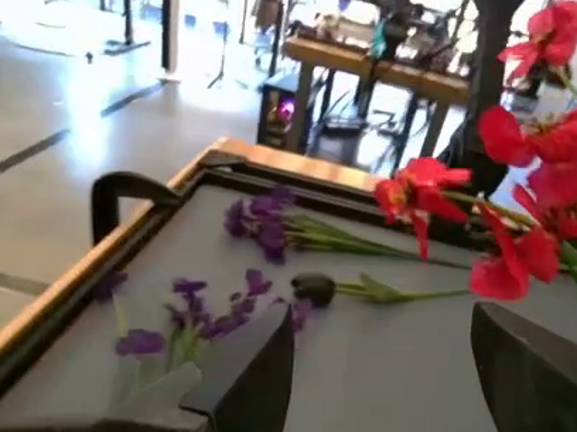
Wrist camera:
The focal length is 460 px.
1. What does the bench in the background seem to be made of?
It looks like wood.
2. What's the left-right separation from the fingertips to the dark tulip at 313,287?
0.041 m left
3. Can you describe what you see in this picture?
Purple flowers and a dark tulip-like flower lie on a grey surface with a raised edge, red flowers are held up at the right, and a cluttered wooden bench stands in the background.
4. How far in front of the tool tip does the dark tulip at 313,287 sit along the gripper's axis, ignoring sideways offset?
~0.338 m
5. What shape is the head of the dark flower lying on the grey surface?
Roughly egg-shaped.
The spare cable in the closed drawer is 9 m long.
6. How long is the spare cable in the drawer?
9 m
